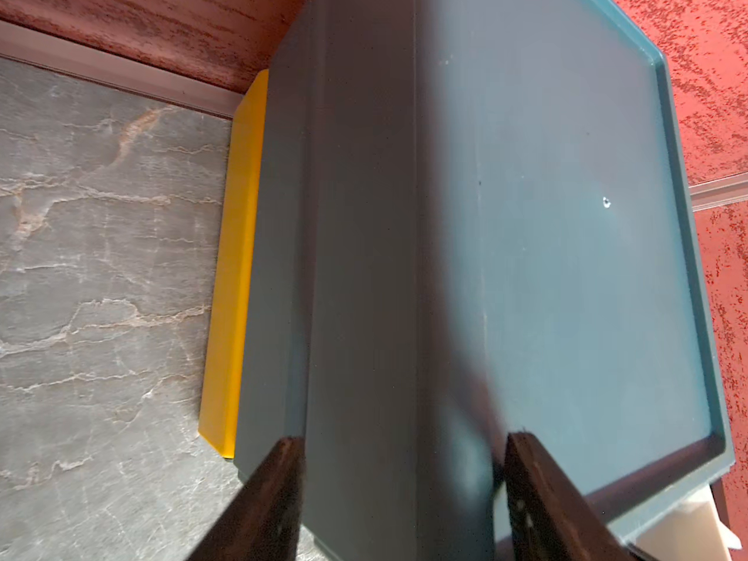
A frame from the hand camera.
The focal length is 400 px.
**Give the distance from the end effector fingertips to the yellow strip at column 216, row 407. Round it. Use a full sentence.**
Distance from the claw tips to the yellow strip at column 216, row 407 is estimated at 16 cm.

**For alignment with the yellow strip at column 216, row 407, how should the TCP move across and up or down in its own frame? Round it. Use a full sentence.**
The in-plane displacement from the gripper axis to the yellow strip at column 216, row 407 amounts to 10 cm left and 9 cm down.

